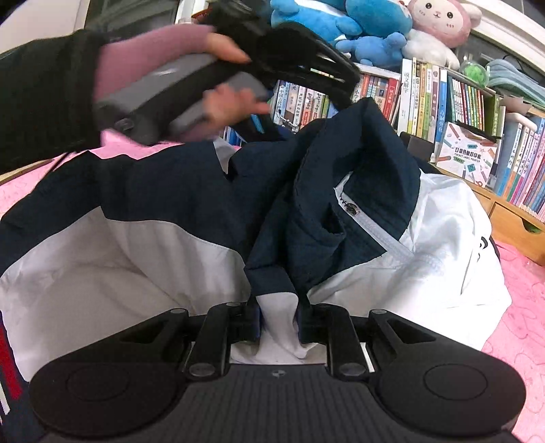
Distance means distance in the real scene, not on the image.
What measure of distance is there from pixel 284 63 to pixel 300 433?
211 millimetres

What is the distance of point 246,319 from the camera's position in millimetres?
93

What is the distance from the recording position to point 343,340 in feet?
0.230

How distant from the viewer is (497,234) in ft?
1.223

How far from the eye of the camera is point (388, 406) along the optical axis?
4.1 cm

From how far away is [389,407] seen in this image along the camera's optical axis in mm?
40

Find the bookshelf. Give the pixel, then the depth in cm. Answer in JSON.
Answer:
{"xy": [443, 95], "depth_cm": 38.5}

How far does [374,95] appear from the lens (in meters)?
0.426

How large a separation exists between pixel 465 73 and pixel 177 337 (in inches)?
26.38

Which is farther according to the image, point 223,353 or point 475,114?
point 475,114

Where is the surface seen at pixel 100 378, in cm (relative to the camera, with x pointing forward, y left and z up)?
(4.3, 4.3, -3.5)

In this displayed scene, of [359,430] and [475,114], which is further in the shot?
[475,114]

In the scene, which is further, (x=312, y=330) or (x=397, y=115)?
(x=397, y=115)

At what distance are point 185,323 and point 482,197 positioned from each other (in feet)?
1.730

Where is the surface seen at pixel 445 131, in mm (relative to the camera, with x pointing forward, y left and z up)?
(374, -313, 194)

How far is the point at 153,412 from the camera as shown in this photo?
0.038 meters

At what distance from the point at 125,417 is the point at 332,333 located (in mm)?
62

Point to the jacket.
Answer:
(341, 204)

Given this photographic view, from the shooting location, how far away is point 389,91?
0.383 m
